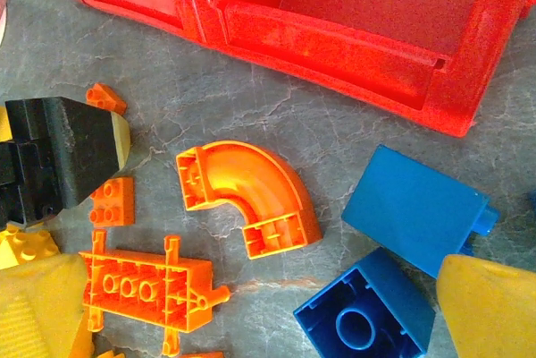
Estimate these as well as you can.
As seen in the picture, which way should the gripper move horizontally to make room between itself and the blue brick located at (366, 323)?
left

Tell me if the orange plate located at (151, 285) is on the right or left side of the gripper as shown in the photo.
left

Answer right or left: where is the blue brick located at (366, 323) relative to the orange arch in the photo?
right

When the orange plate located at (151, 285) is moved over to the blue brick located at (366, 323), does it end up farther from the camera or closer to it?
closer

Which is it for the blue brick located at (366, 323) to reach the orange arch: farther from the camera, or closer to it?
farther

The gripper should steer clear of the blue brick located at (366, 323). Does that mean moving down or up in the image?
up

